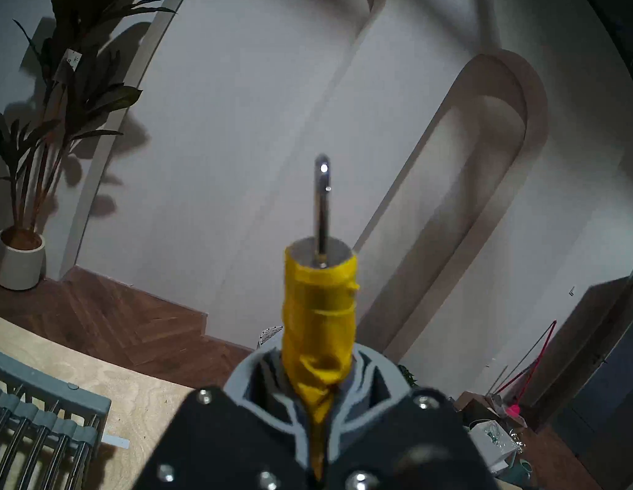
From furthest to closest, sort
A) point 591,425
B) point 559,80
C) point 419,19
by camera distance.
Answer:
point 591,425, point 559,80, point 419,19

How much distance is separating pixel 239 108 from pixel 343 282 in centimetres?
155.6

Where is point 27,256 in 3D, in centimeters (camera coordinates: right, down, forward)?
(-122.8, 4.5, 109.3)

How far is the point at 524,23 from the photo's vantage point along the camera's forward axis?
1361 mm

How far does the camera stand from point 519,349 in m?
2.67

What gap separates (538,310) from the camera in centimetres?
253.2

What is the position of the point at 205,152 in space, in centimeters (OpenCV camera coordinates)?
(-54.6, -45.7, 146.3)

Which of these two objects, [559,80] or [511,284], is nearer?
[559,80]

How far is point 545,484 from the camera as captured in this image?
1.81 m

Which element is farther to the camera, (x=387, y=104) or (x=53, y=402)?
(x=387, y=104)

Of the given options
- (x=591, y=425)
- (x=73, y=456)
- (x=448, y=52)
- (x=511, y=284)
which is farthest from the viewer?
(x=591, y=425)

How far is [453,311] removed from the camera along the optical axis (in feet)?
6.42

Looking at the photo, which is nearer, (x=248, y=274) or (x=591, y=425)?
(x=248, y=274)

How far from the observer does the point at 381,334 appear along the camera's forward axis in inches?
84.59

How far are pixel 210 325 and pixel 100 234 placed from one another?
0.76 metres

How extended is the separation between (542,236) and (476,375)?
1215mm

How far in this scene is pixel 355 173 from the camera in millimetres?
1475

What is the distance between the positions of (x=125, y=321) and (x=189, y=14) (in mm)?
1468

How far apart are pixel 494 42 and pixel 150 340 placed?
7.489 feet

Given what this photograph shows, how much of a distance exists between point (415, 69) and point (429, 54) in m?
0.10

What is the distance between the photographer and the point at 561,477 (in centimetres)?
198.7

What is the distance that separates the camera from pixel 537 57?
1.45 meters

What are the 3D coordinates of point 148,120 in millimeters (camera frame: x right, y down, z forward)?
(-795, -591, 1353)
